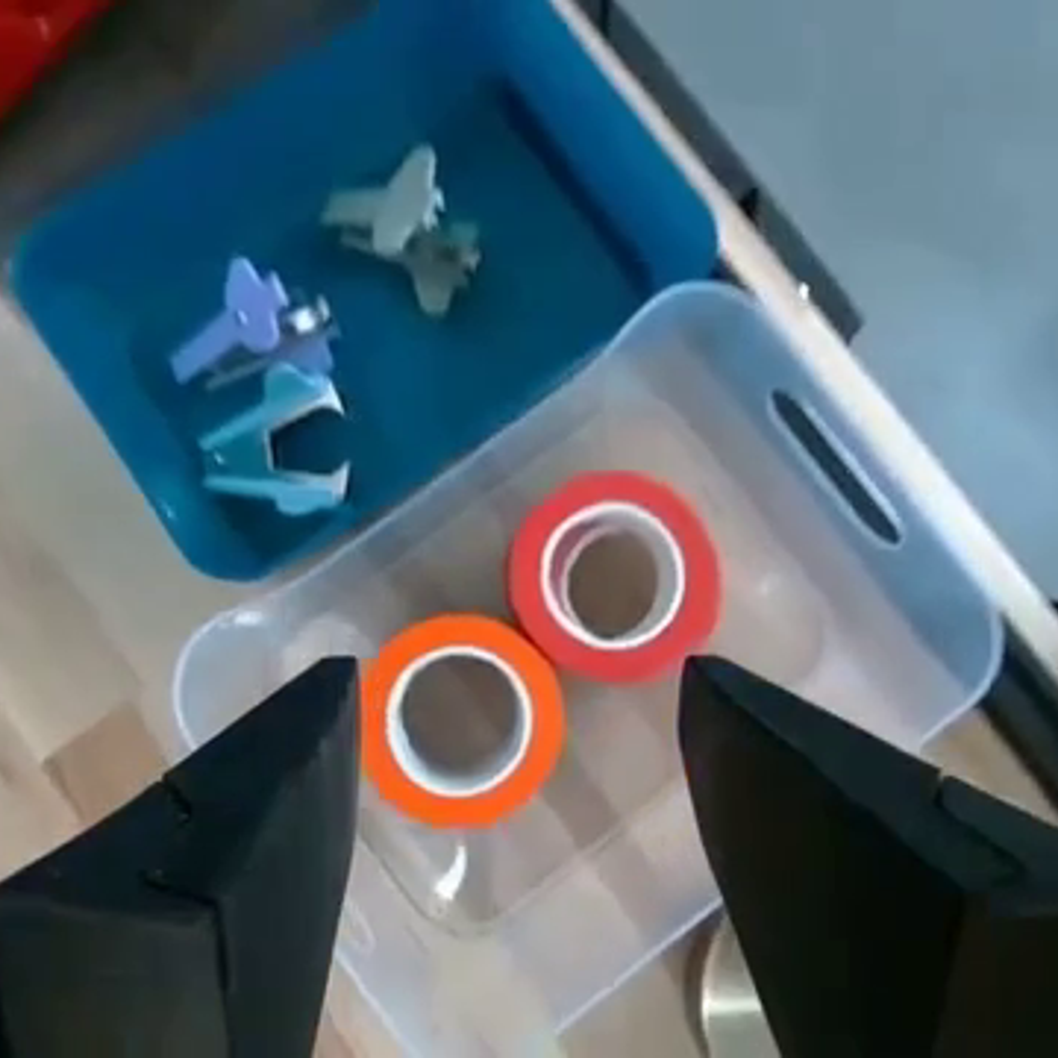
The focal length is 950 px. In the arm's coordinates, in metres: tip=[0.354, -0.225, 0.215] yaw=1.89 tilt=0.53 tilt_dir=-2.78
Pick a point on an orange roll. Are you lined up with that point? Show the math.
Orange roll: pixel (456, 721)
Where the gripper would land: (495, 690)
Error right in the image ≈ -0.013 m
Error up in the image ≈ -0.010 m
Image right, in the arm's axes = (cos(yaw), sin(yaw)) = (cos(1.89), sin(1.89)) = (-0.314, 0.949)
Image up, in the arm's axes = (-sin(yaw), cos(yaw)) = (-0.949, -0.314)
Move = error right × image right + error up × image up = -0.013 × (-0.314, 0.949) + (-0.010) × (-0.949, -0.314) = (0.014, -0.009) m
New position = tip + move = (0.354, -0.225) + (0.014, -0.009) = (0.368, -0.234) m
Length of the move = √(0.014² + (-0.009)²) = 0.017 m
Lined up (within 0.02 m)? 0.017 < 0.02, so yes
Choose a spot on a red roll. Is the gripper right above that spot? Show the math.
Red roll: pixel (609, 577)
Where the gripper would land: (495, 690)
Error right in the image ≈ 0.036 m
Error up in the image ≈ 0.036 m
Image right, in the arm's axes = (cos(yaw), sin(yaw)) = (cos(1.89), sin(1.89)) = (-0.314, 0.949)
Image up, in the arm's axes = (-sin(yaw), cos(yaw)) = (-0.949, -0.314)
Move = error right × image right + error up × image up = 0.036 × (-0.314, 0.949) + 0.036 × (-0.949, -0.314) = (-0.045, 0.023) m
New position = tip + move = (0.354, -0.225) + (-0.045, 0.023) = (0.309, -0.202) m
Length of the move = √((-0.045)² + 0.023²) = 0.051 m
Lined up (within 0.02 m)? 0.051 ≥ 0.02, so no
